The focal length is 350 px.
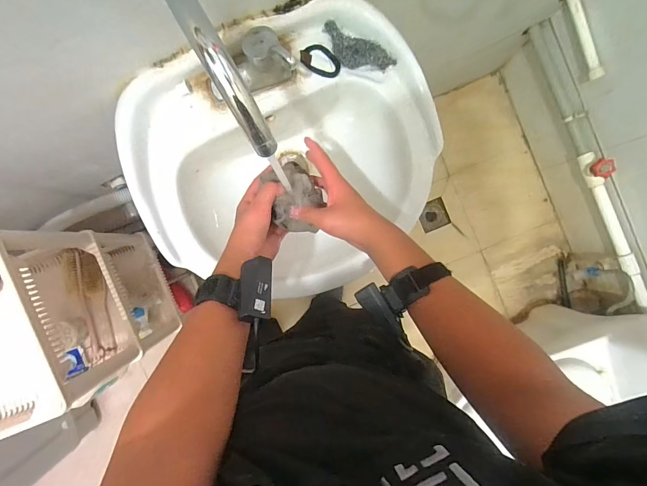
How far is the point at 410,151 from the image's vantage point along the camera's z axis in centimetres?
55.6

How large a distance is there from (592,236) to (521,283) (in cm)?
26.1

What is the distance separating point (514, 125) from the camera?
1.245 meters

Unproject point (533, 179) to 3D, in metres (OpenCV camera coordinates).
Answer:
(0.730, -0.219, 1.244)

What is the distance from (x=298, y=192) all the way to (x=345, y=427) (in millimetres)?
295

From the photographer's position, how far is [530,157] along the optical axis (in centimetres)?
125.3

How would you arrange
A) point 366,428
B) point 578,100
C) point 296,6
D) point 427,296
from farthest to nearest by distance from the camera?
point 578,100
point 296,6
point 427,296
point 366,428

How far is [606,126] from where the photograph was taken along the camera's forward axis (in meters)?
1.012

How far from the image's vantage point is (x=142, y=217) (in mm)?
522

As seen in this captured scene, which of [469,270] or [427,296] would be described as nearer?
[427,296]

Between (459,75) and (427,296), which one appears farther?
(459,75)

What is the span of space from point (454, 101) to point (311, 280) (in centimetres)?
97.9

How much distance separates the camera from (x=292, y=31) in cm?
52.6

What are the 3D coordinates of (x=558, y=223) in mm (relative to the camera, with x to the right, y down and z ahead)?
(829, -67, 1256)

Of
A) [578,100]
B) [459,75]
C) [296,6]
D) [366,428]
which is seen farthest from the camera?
[459,75]

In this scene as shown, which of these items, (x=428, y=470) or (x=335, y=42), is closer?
(x=428, y=470)

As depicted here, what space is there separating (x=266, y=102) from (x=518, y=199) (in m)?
1.064

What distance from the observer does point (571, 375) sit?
93.1cm

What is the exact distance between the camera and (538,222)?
49.56 inches

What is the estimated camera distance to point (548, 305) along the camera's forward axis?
47.36 inches

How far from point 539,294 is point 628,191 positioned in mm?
423

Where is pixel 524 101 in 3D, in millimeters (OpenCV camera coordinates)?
(685, -482, 1226)

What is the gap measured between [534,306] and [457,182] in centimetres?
52.4
